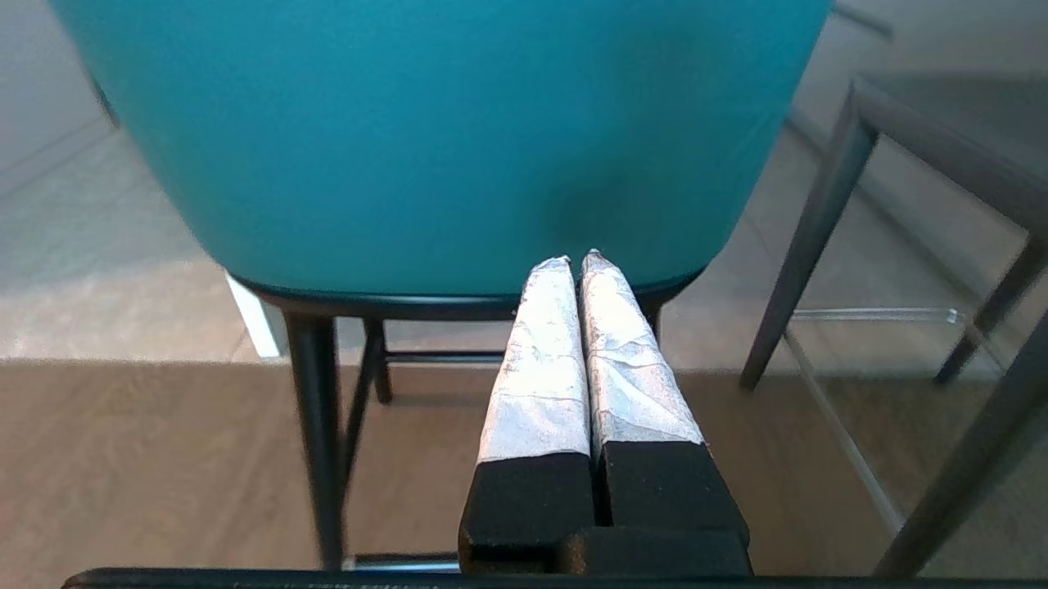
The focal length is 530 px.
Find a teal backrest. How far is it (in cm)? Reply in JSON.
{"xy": [402, 146], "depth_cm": 24.5}
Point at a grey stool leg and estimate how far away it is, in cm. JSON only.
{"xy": [853, 140], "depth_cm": 68.3}
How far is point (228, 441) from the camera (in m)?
0.894
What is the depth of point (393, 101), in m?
0.228
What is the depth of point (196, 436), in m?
0.902
